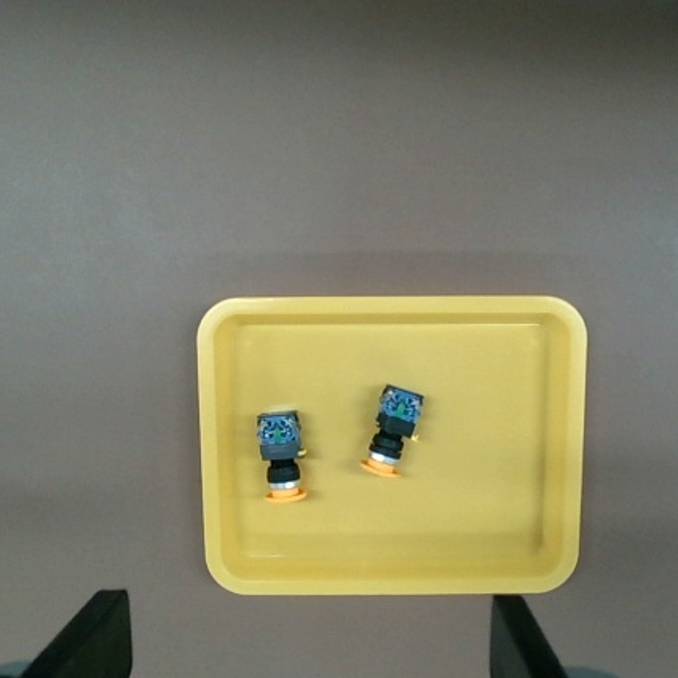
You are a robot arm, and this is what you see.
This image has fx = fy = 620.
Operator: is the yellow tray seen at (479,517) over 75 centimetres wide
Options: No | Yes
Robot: No
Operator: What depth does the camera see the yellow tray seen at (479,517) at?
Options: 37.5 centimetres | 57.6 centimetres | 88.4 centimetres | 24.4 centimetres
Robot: 57.6 centimetres
